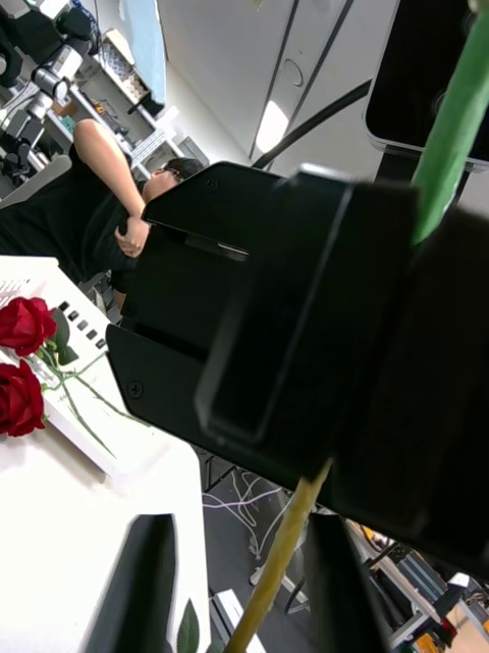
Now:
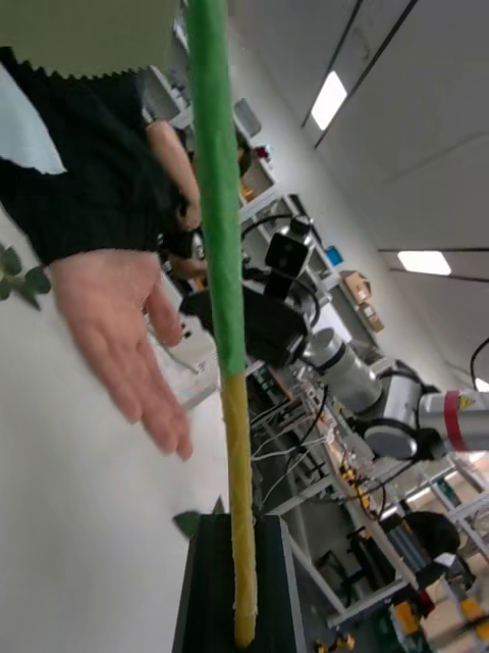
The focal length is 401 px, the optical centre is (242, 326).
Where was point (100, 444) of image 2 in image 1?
out of view
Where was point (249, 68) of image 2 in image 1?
[189, 108]
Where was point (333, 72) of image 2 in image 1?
[272, 102]
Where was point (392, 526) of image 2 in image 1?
[402, 556]
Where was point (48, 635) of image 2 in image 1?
out of view
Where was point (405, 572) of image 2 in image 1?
[423, 604]
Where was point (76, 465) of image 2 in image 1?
out of view
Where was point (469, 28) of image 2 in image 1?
hidden
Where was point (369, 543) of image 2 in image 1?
[379, 576]
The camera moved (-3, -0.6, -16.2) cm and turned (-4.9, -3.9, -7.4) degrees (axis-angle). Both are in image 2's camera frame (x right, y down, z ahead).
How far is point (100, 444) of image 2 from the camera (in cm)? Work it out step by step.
In image 1: out of view, so can't triangulate
Depth ~ 53.5 cm
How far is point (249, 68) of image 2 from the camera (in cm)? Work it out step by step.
In image 1: (189, 108)
Lens distortion: small
Without the rotation = (189, 108) rotated by (4.9, 3.9, 7.4) degrees = (247, 59)
Shift in y = 59 - 68 = -9 px, too small to triangulate
Depth ~ 515.2 cm
